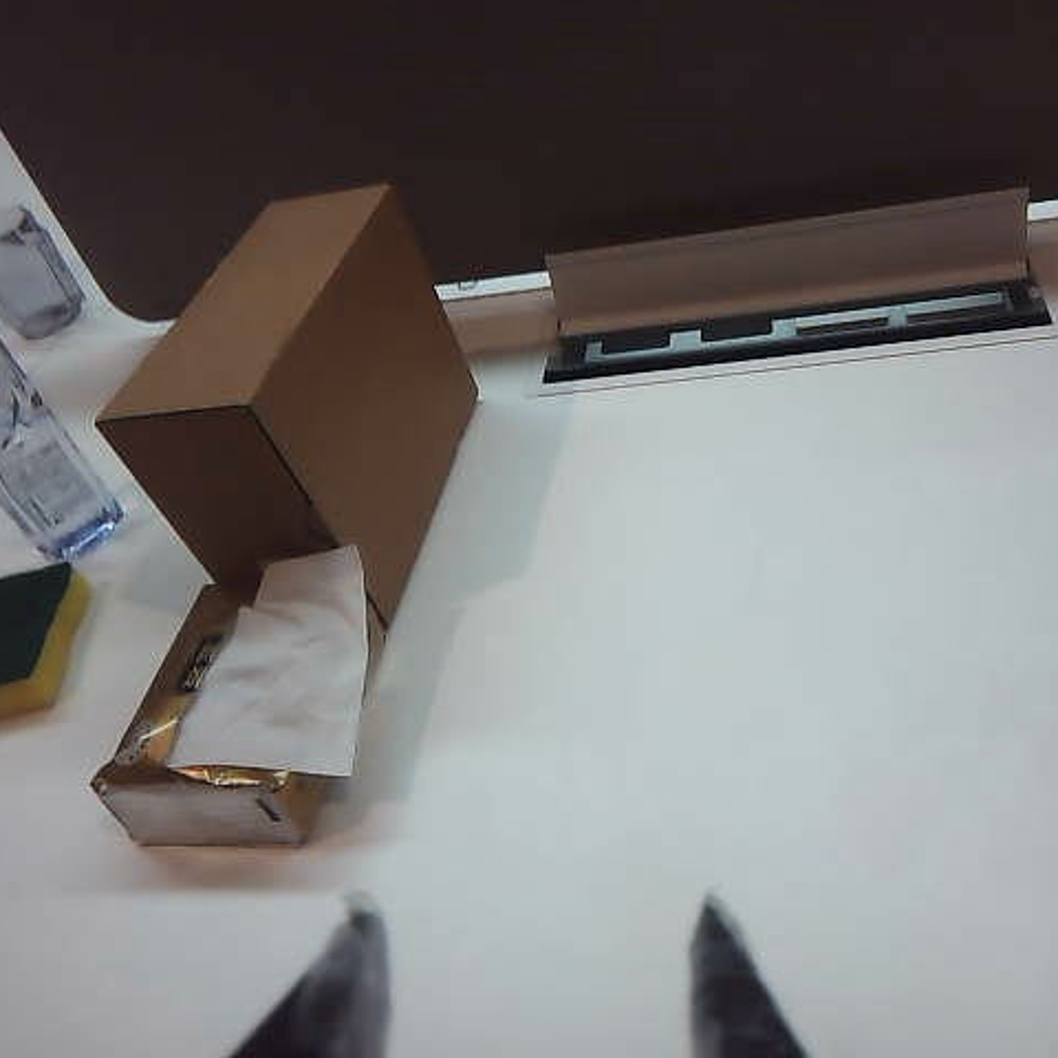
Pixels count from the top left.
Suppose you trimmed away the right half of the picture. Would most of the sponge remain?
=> yes
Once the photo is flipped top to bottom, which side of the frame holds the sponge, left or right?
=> left
